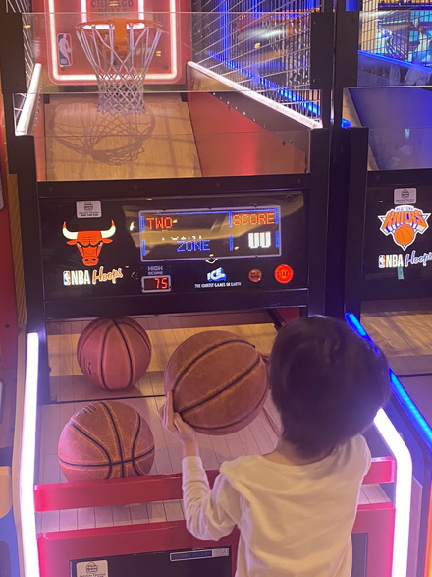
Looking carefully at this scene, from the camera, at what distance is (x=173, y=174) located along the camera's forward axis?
3.26 m

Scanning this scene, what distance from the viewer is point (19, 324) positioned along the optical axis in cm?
255

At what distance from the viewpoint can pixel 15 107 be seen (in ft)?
7.04

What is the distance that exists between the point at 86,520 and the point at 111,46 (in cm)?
165

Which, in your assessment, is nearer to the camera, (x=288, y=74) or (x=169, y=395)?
(x=169, y=395)

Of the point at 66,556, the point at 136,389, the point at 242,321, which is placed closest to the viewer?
the point at 66,556

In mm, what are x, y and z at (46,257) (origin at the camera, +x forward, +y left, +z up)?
(2169, 479, 88)

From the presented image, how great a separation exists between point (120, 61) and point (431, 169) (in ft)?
3.77

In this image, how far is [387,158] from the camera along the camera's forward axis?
10.4 feet

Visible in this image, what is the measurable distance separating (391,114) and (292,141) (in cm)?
101

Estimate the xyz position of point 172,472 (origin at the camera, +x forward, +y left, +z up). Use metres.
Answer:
(2.00, 0.11, -0.48)

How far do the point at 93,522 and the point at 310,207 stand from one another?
1085 millimetres

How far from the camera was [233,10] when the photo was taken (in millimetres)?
4110

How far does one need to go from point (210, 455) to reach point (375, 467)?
1.46 ft

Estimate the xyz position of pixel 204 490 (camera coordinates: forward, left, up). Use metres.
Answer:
(1.66, 0.02, -0.44)

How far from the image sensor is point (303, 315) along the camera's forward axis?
96.7 inches

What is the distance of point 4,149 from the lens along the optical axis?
2387mm

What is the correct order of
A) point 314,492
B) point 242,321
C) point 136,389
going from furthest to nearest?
point 242,321 → point 136,389 → point 314,492

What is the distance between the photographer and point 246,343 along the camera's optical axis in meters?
2.08

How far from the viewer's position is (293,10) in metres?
2.80

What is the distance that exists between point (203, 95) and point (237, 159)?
25.6 inches

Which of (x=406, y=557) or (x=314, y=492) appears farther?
(x=406, y=557)

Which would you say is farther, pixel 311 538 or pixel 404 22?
pixel 404 22
